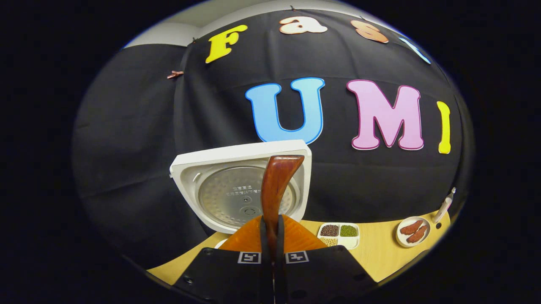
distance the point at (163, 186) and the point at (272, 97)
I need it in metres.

Around 0.845 metres

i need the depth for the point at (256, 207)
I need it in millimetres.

Around 247 millimetres

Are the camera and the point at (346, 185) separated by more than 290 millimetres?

Yes

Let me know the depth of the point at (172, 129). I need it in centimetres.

Around 57.2 centimetres

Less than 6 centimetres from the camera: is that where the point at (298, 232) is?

No

